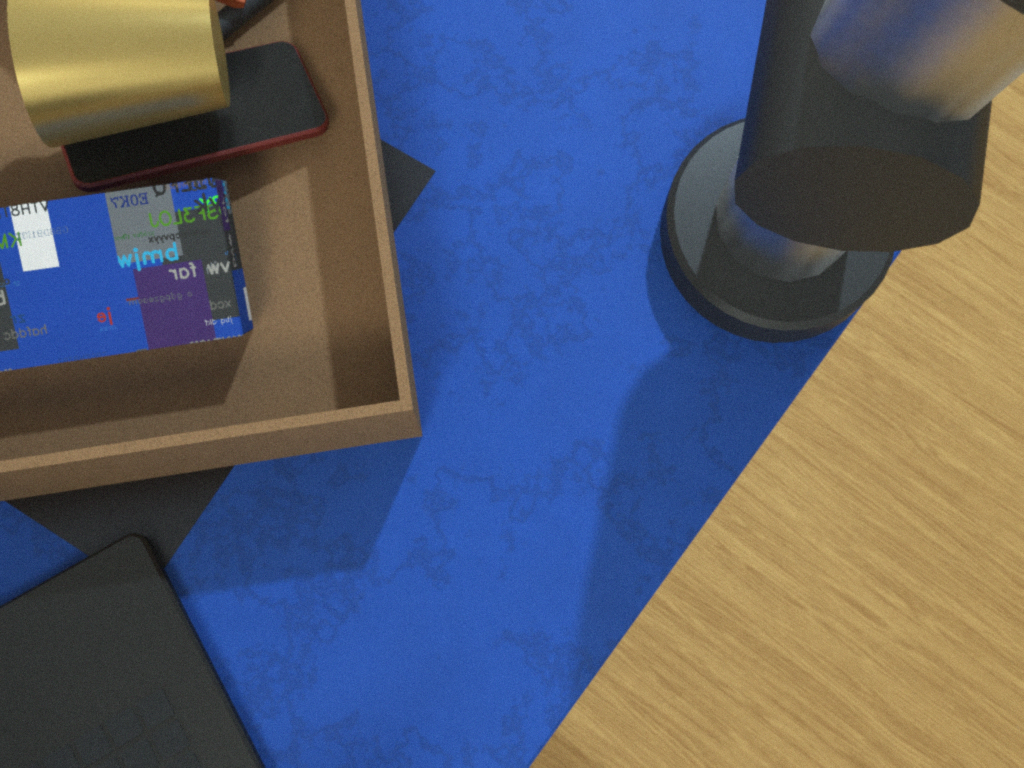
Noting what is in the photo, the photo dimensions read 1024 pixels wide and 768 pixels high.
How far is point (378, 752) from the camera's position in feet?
1.959

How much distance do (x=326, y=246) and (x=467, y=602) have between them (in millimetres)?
237

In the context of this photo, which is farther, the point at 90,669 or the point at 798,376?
the point at 798,376

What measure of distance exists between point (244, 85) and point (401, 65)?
10.3cm

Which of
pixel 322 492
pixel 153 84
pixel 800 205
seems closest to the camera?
pixel 800 205

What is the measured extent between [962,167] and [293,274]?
392 millimetres

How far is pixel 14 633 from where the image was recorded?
1.962 feet

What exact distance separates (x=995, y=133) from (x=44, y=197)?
128.0cm

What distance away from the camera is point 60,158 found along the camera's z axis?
26.65 inches

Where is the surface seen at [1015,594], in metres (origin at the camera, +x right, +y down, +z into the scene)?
(0.630, 0.263, 1.324)

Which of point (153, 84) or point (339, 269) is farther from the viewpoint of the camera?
point (339, 269)

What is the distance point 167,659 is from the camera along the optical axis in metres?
0.596

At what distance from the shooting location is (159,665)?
1.951ft

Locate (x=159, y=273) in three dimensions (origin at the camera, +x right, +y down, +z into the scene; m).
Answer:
(-0.202, -0.063, 0.606)

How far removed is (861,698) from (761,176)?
0.997 m

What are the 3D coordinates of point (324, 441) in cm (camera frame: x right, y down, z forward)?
(-10.8, 3.3, 61.0)

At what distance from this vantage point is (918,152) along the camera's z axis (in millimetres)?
429

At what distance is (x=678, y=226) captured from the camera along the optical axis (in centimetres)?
63.8

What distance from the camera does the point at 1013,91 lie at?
1.490 m

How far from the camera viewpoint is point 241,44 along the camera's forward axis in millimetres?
698

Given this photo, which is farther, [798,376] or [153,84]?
[798,376]

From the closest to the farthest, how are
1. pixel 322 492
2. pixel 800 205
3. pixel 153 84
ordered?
pixel 800 205 < pixel 153 84 < pixel 322 492

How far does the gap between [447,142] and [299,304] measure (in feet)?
0.470
